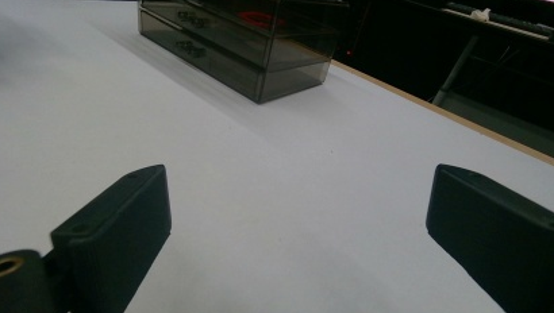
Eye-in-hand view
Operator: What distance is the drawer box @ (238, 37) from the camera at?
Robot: It's about 29.8 centimeters away.
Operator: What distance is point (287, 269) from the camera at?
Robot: It's about 16.0 centimeters away.
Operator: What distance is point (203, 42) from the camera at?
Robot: It's about 33.3 centimeters away.
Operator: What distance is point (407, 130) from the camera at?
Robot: It's about 34.2 centimeters away.
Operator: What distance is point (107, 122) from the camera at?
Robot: It's about 23.0 centimeters away.
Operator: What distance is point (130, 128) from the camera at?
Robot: It's about 23.0 centimeters away.
